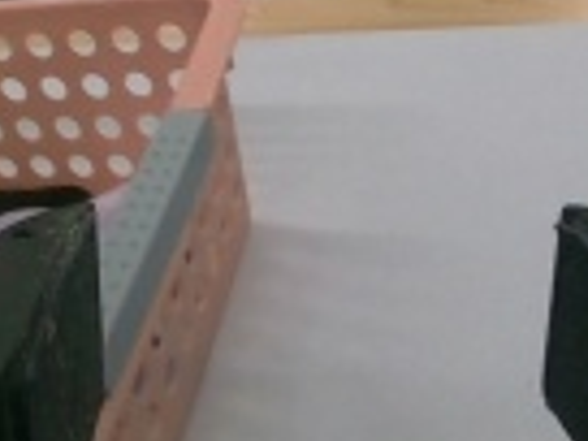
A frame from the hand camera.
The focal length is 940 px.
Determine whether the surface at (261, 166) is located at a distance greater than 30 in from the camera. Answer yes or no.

no

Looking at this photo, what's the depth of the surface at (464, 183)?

approximately 12.5 in

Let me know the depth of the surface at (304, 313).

approximately 11.2 in

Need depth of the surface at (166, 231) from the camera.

approximately 7.8 in

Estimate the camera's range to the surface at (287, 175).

approximately 13.3 in

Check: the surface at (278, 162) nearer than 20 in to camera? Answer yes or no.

yes

